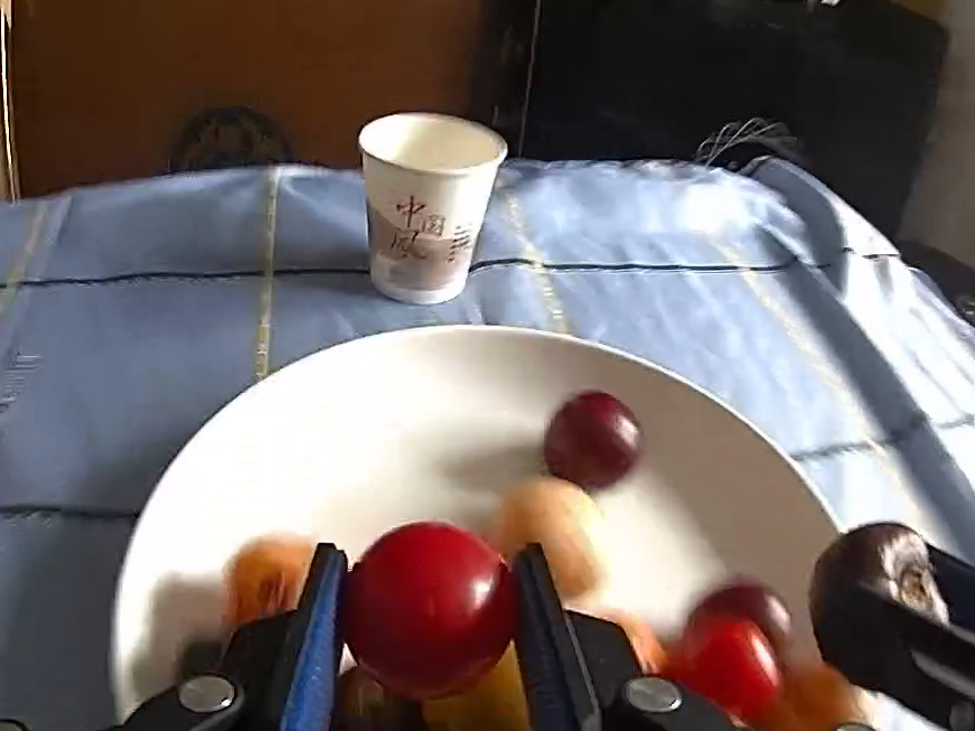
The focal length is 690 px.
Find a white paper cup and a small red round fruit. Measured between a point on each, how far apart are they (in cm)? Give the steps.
White paper cup: at (414, 181), depth ~ 31.5 cm
Small red round fruit: at (427, 616), depth ~ 10.8 cm
Offset across the image ~ 13.7 cm
Depth offset = 31.5 - 10.8 = 20.7 cm
Distance = sqrt(offset across the image**2 + depth offset**2) = sqrt(13.7**2 + 20.7**2) = 24.8 cm
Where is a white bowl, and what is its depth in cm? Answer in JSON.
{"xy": [377, 433], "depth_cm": 27.6}
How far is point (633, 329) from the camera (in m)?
0.374
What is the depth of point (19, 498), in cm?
24.9
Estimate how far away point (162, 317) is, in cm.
34.2
